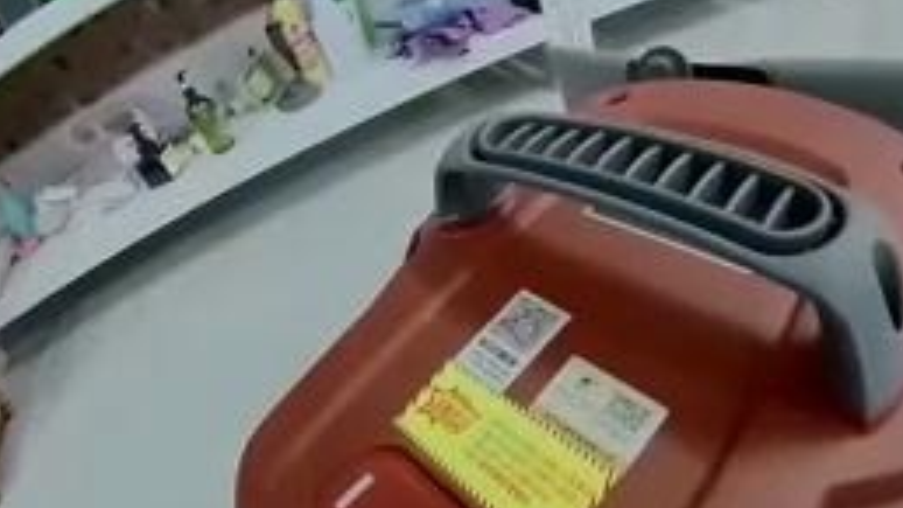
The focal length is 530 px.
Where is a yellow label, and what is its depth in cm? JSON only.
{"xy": [512, 464], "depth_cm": 12.9}
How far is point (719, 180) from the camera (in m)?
0.11
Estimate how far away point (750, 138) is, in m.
0.16
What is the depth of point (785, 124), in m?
0.16
